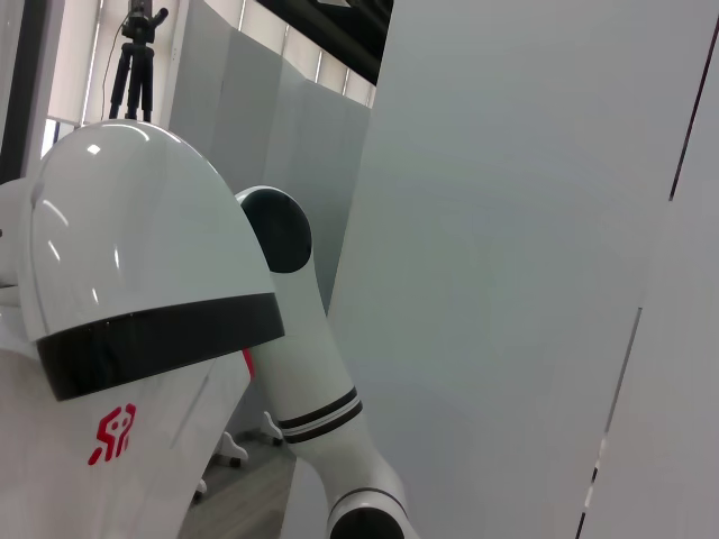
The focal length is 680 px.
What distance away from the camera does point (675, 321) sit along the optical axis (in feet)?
2.547

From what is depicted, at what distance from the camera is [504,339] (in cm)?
85.0

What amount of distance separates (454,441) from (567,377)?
169 mm

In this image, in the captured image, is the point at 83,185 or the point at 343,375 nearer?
the point at 83,185

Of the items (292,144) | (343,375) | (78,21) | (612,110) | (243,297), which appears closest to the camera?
(243,297)

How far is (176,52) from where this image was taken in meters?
1.881

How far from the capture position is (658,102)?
77.3cm

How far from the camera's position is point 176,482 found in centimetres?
41.7

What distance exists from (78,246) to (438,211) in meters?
0.651

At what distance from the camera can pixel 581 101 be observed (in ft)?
2.634

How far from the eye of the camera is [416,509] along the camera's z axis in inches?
35.71

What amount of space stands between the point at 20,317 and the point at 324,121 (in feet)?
8.507

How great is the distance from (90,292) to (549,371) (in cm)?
67.4

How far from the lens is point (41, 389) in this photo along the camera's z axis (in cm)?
28.5

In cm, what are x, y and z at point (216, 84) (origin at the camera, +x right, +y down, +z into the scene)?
(-45.7, -56.7, 207.4)

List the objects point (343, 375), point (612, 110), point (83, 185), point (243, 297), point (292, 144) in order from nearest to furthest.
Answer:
point (83, 185), point (243, 297), point (343, 375), point (612, 110), point (292, 144)

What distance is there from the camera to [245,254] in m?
0.338

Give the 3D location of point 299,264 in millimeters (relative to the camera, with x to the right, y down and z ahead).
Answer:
(-53, -6, 532)

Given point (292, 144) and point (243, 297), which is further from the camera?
point (292, 144)

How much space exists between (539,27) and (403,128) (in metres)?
0.201

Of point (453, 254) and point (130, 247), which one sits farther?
point (453, 254)

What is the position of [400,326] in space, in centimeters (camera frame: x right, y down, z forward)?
(4.5, 7.2, 90.0)

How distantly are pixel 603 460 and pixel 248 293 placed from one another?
0.631m
